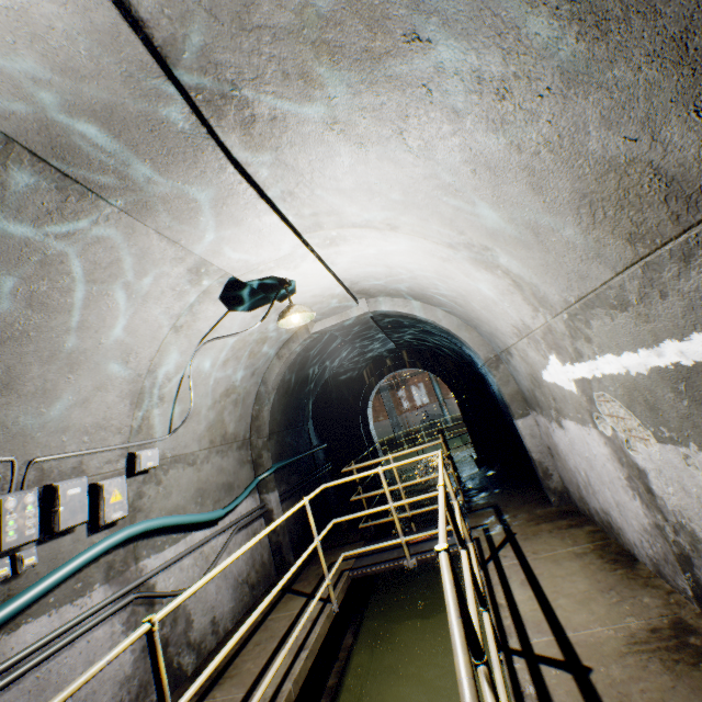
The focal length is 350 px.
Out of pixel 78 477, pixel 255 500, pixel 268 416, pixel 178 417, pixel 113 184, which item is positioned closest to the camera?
pixel 113 184

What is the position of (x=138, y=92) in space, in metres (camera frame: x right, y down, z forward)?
(-1.02, -1.24, 1.69)

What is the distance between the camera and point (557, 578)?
10.8 ft

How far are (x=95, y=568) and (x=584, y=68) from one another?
4701mm

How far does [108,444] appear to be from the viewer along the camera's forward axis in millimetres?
3510

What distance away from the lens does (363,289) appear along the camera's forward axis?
538 centimetres

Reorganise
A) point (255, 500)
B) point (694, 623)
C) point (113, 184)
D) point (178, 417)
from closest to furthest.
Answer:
point (113, 184) → point (694, 623) → point (178, 417) → point (255, 500)

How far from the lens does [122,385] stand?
3.55m

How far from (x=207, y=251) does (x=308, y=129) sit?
4.81 ft

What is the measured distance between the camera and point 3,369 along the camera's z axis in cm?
256

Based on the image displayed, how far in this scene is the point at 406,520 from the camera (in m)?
9.61

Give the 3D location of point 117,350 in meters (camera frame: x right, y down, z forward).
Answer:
(-2.23, -0.01, 3.36)

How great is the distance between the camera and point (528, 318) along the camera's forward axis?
10.6ft

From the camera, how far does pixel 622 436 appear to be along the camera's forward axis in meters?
2.57

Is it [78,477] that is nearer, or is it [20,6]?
[20,6]

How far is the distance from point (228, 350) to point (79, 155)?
323 centimetres

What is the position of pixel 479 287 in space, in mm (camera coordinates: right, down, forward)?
(1330, -651, 3621)

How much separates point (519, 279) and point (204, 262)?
9.29 ft

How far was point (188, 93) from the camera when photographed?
6.15 ft

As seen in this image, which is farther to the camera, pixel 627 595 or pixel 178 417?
pixel 178 417

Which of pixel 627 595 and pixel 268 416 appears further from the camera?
pixel 268 416

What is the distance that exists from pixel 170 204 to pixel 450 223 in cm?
203

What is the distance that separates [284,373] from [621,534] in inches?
216
